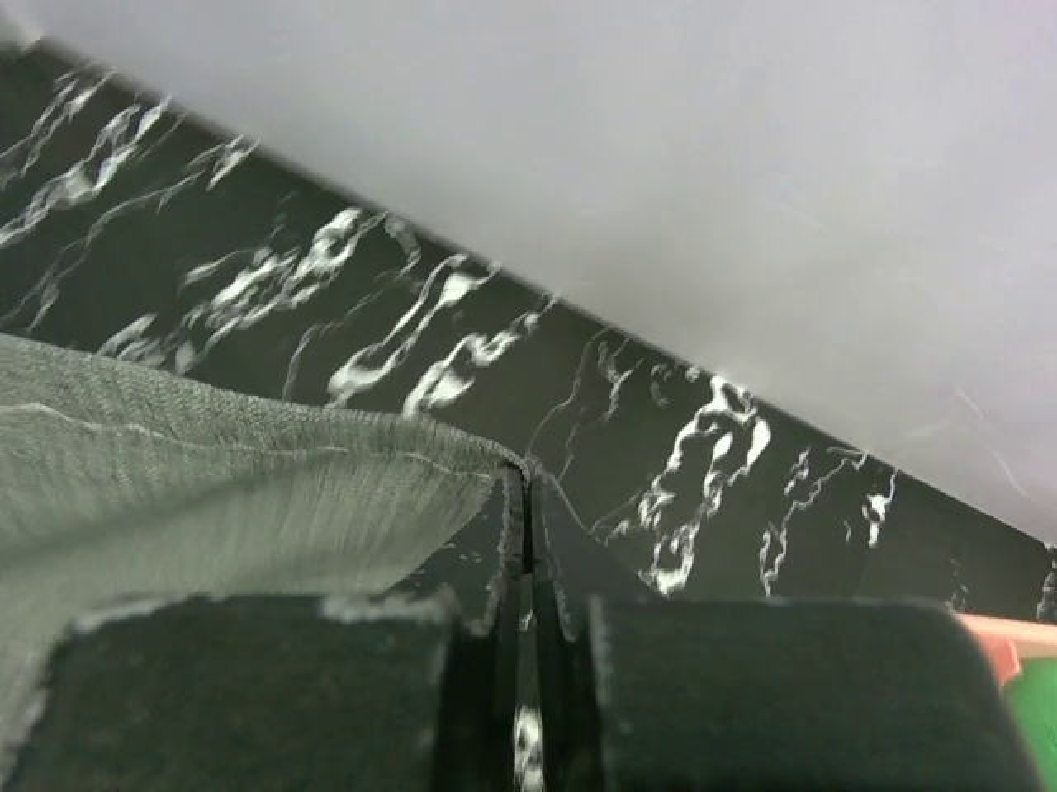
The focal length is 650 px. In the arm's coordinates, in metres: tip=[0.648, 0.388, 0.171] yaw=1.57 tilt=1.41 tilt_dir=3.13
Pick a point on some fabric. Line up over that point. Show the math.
Fabric: pixel (149, 482)
Where the gripper would land: (518, 627)
Gap right in the picture ≈ -0.166 m
Gap up in the picture ≈ 0.060 m
Picture right, in the arm's axes = (cos(yaw), sin(yaw)) = (cos(1.57), sin(1.57)) = (0.001, 1.000)
Picture up, in the arm's axes = (-sin(yaw), cos(yaw)) = (-1.000, 0.001)
Move = gap right · picture right + gap up · picture up = -0.166 · (0.001, 1.000) + 0.060 · (-1.000, 0.001) = (-0.060, -0.166) m
New position = tip + move = (0.648, 0.388) + (-0.060, -0.166) = (0.588, 0.222) m
Distance to move = √((-0.060)² + (-0.166)²) = 0.177 m
Lined up already (within 0.02 m)? 0.177 ≥ 0.02, so no
